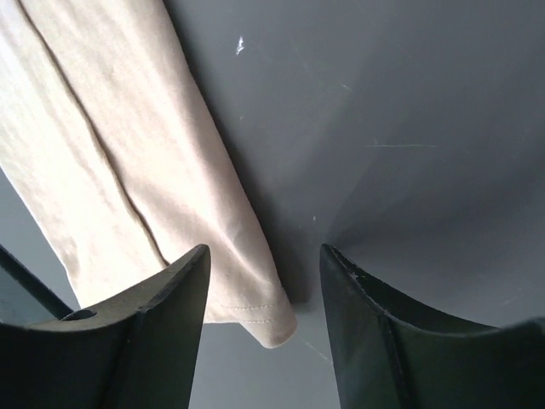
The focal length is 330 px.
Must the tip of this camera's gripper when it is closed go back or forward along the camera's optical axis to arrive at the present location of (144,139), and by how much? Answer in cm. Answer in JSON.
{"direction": "forward", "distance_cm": 2.7}

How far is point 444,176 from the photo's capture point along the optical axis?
11.7 centimetres

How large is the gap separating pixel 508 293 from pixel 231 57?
0.465 feet

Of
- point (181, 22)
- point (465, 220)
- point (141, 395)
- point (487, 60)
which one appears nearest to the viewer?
point (141, 395)

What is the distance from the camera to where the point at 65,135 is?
209 millimetres

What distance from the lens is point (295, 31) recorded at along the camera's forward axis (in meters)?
0.120

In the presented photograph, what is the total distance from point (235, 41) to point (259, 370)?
0.194 meters

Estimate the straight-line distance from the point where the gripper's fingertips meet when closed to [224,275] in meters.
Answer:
0.035

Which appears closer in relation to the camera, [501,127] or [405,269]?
[501,127]

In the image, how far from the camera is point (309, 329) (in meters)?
0.181

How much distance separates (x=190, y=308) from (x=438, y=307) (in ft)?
0.333

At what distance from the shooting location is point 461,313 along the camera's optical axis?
5.33 inches

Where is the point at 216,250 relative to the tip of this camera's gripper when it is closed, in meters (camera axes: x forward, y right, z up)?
(0.023, -0.025, -0.002)

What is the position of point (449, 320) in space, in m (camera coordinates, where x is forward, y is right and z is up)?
(0.071, 0.038, -0.024)

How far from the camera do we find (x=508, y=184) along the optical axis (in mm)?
109

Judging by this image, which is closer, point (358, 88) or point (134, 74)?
point (358, 88)

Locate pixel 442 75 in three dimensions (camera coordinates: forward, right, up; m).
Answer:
(0.105, 0.054, 0.042)

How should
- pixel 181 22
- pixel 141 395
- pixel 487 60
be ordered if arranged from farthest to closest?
1. pixel 181 22
2. pixel 487 60
3. pixel 141 395

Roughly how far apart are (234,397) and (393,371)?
8.67 inches

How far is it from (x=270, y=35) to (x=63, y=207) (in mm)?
212

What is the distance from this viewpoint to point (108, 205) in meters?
0.221

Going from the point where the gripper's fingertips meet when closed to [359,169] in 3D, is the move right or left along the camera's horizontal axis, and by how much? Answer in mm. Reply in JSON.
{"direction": "right", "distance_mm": 38}

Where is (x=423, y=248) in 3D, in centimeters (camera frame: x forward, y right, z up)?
(13.1, 6.0, -1.6)

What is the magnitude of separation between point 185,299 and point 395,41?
107mm

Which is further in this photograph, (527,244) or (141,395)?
(527,244)

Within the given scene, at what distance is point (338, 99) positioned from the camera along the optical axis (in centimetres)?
12.3

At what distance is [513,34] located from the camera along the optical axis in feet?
0.306
